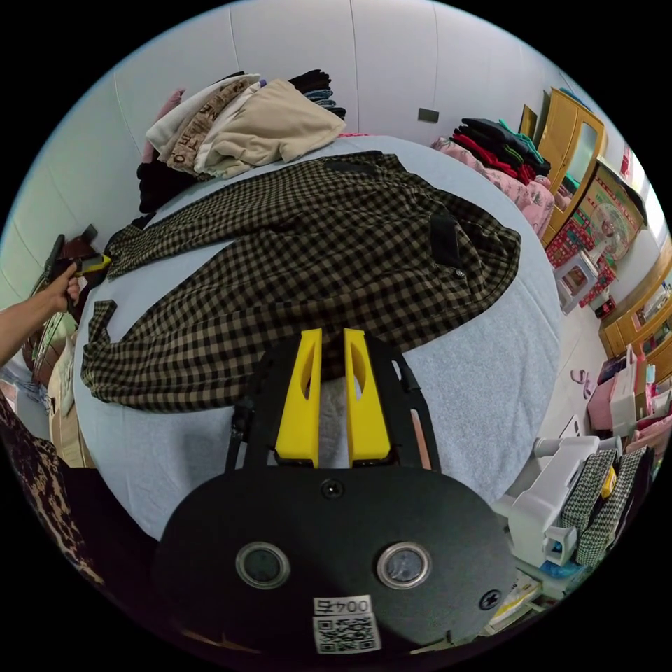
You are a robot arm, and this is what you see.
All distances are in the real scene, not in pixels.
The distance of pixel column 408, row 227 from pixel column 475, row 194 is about 37.4 centimetres.
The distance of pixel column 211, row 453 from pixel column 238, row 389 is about 9.0 centimetres.
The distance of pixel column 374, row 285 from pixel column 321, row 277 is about 6.9 centimetres.
